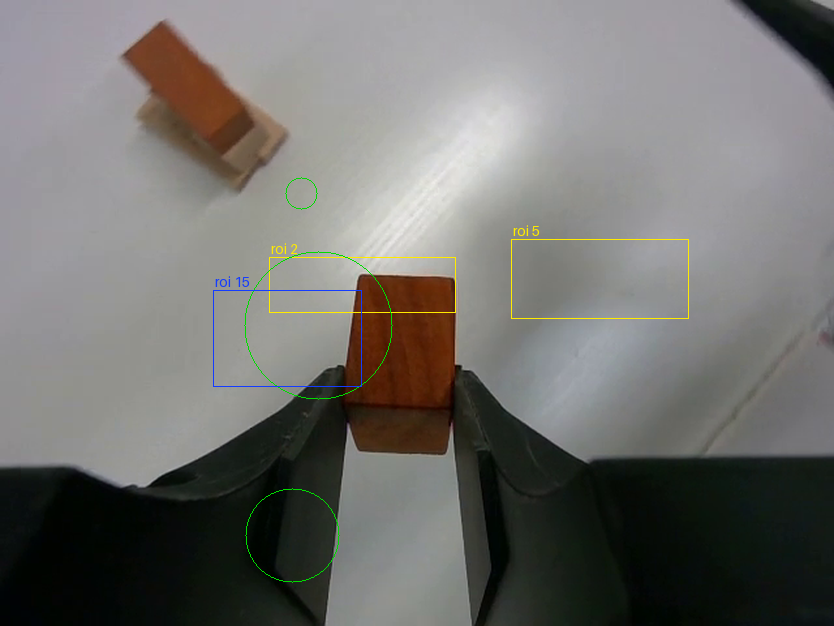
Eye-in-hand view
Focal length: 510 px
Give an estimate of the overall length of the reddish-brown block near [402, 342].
2.1 inches
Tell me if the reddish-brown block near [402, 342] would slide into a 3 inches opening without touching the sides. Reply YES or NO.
YES
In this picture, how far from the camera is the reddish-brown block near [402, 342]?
5.4 inches
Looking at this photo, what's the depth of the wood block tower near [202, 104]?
10.3 inches
